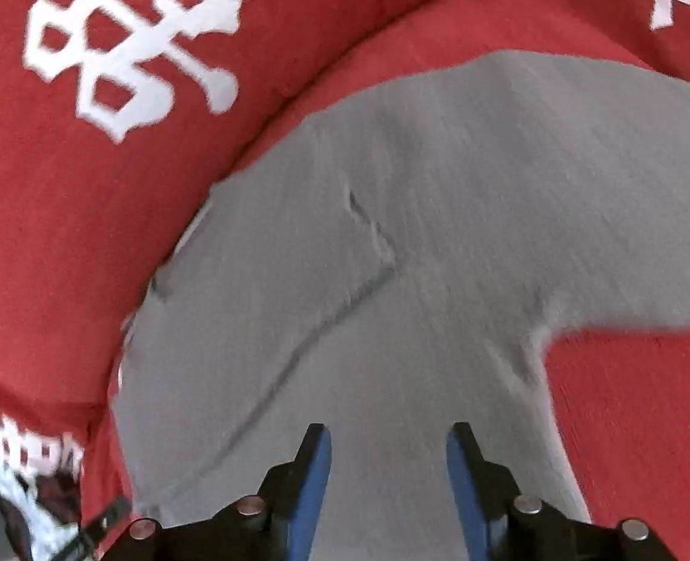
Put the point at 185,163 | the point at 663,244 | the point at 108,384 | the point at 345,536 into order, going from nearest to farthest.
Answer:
the point at 663,244, the point at 345,536, the point at 185,163, the point at 108,384

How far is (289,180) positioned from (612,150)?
0.184 meters

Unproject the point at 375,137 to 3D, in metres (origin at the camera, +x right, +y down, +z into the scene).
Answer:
(0.015, -0.080, 0.197)

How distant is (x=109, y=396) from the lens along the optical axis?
19.78 inches

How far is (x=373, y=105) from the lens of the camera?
0.672 ft

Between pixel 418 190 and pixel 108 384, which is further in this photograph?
pixel 108 384

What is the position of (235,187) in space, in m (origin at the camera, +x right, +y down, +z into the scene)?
(-0.086, -0.075, 0.279)

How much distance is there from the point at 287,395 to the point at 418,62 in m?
0.221

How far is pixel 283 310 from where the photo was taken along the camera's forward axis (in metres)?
0.217

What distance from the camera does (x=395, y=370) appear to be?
16.7 centimetres

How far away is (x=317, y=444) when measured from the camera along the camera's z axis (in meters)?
0.100

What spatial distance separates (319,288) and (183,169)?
0.541ft

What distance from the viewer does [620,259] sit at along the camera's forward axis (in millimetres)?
113

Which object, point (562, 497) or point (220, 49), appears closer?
point (562, 497)

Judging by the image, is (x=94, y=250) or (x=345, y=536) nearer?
(x=345, y=536)

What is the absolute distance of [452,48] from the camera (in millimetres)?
200

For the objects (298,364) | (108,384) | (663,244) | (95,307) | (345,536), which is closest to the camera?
(663,244)

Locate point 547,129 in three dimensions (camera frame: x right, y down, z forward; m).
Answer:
(0.087, -0.071, 0.140)

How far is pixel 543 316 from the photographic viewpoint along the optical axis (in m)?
0.131

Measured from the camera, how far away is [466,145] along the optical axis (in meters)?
0.164

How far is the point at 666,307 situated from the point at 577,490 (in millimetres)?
78

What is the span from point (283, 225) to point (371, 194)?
65 mm

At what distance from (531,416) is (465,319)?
51mm
